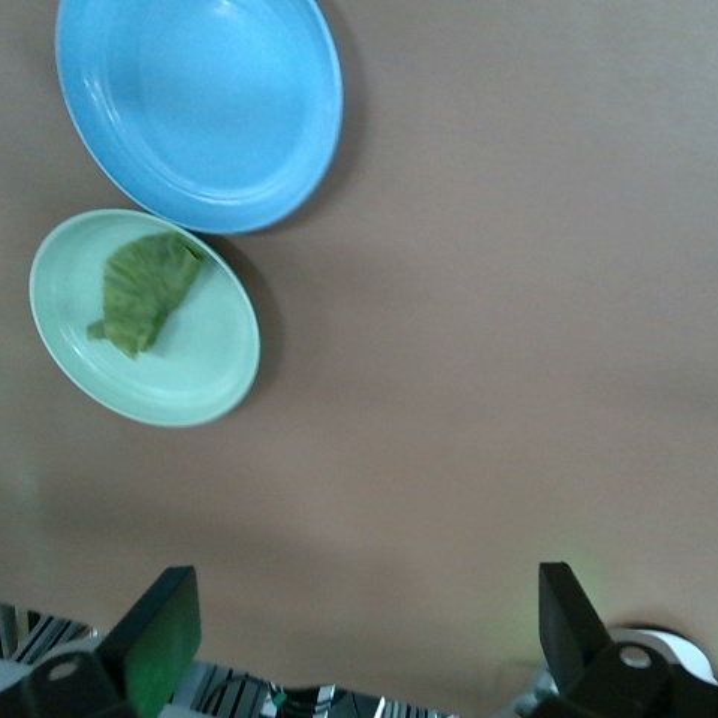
Question: Alignment to the lettuce at [144, 292], two components please: lateral and vertical. Measure in cm. Round it. Don't use digits.
Answer: Left twenty centimetres, up eight centimetres.

Question: Which direction and how far sideways to align the fingertips with the mint plate at [219, 376] in cm? Round it. Don't use digits.
Answer: Left fifteen centimetres.

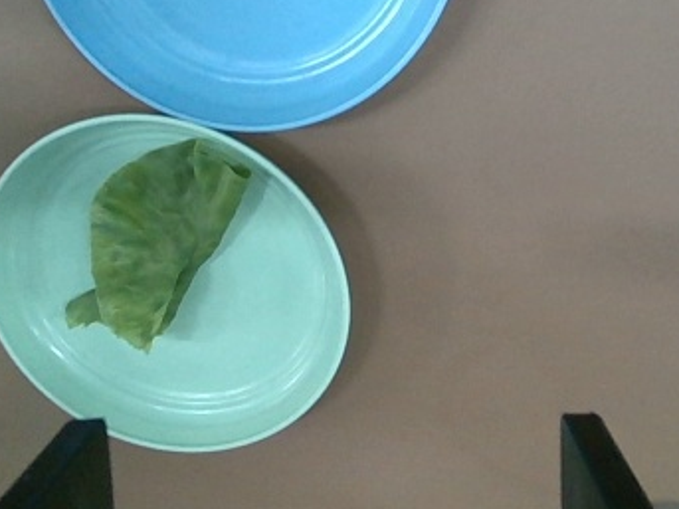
Question: Which direction and how far sideways to align the fingertips with the mint plate at [272, 341] in cm? Round it. Don't use digits.
Answer: Left five centimetres.

